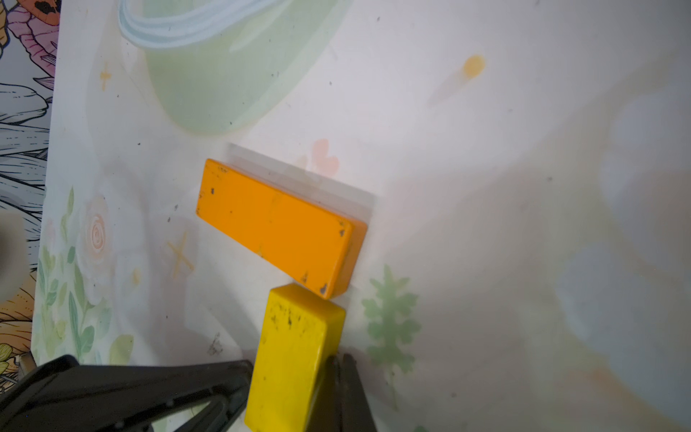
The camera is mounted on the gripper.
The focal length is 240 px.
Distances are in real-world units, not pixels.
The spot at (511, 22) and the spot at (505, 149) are 1.4 inches apart.
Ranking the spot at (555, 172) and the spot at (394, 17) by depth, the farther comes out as the spot at (394, 17).
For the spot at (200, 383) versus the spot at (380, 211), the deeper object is the spot at (200, 383).
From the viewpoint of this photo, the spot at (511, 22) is 2.8 inches away.
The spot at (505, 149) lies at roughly 2.8 inches from the camera.
